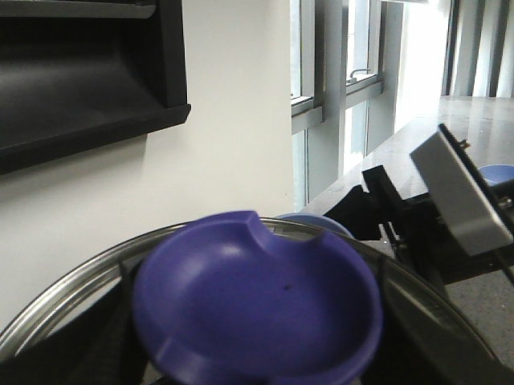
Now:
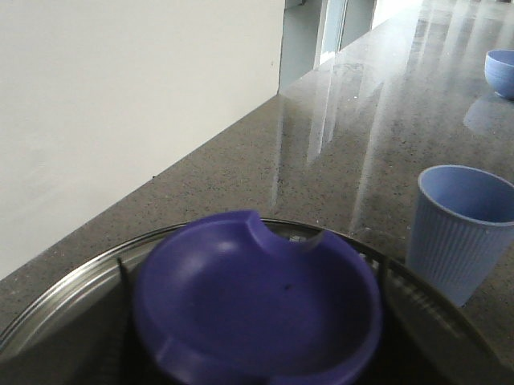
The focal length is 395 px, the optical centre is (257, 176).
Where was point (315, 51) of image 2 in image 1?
[338, 164]
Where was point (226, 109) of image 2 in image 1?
hidden
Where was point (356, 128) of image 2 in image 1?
hidden
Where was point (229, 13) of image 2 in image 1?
[245, 172]
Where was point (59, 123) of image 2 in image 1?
hidden
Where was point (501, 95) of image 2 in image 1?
hidden
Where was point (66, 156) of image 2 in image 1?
hidden
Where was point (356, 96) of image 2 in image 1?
hidden
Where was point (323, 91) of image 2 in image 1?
hidden
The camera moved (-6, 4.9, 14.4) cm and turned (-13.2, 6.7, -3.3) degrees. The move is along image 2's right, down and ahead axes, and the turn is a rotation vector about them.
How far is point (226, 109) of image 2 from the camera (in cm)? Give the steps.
In image 1: hidden, so can't triangulate
Estimated depth ≈ 61.2 cm
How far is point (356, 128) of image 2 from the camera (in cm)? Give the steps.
In image 1: hidden, so can't triangulate
Estimated depth ≈ 64.5 cm
